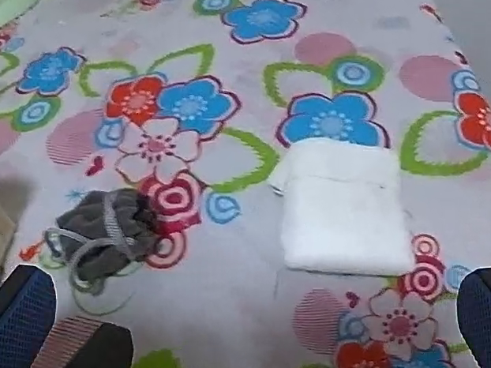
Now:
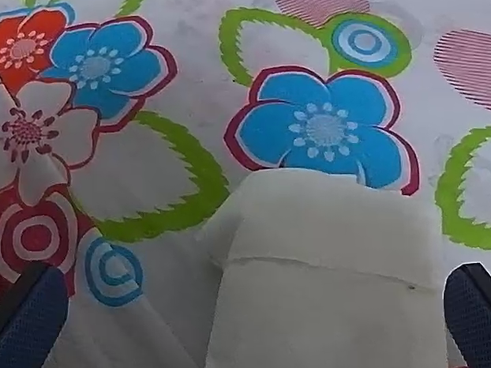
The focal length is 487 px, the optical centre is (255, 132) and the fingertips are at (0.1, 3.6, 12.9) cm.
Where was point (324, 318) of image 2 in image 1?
[337, 202]
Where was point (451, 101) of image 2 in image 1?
[409, 100]
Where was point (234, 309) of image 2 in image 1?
[291, 201]
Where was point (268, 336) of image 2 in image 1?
[310, 211]
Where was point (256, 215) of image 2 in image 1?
[298, 159]
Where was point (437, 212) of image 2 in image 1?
[401, 160]
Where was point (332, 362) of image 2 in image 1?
[344, 222]
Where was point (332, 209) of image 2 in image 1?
[338, 154]
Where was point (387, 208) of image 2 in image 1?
[369, 152]
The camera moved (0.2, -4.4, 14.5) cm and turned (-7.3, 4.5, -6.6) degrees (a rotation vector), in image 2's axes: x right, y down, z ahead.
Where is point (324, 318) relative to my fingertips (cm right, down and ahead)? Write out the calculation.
In image 1: (337, 202)
Lens distortion: large, but it has little effect on this depth
With the camera's turn undone = (337, 202) rotated by (7.3, -4.5, 6.6) degrees = (293, 146)
Parallax in y = 146 − 318 = -172 px
Pixels from centre = 146 − 132 = 14 px
Depth = (focal length × move down − pixels from centre × move ahead) / parallax = (487 × (-4.4) − 14 × 14.5) / (-172) = (-2142.8 − 203) / (-172) = -2345.8 / (-172) = 13.6 cm
Right of the camera ≈ 2.1 cm
Down from the camera ≈ 5.5 cm
From the fingertips = (right, down, depth) − fingertips = (2.1, 5.5, 13.6) − (0.1, 3.6, 12.9) = (2.0, 1.9, 0.7) cm
Between the fingers? no
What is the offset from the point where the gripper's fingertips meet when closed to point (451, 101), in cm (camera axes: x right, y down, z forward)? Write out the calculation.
In image 1: (409, 100)
Lens distortion: large, but it has little effect on this depth
With the camera's turn undone = (409, 100) rotated by (7.3, -4.5, 6.6) degrees = (376, 54)
Parallax in x = 376 − 451 = -75 px
Pixels from centre = 376 − 255 = 121 px
Depth = (focal length × move right − pixels from centre × move ahead) / parallax = (487 × 0.2 − 121 × 14.5) / (-75) = (97.4 − 1754.5) / (-75) = -1657.1 / (-75) = 22.1 cm
Right of the camera ≈ 9.4 cm
Down from the camera ≈ -1.5 cm
From the fingertips = (right, down, depth) − fingertips = (9.4, -1.5, 22.1) − (0.1, 3.6, 12.9) = (9.3, -5.1, 9.2) cm
Between the fingers? no
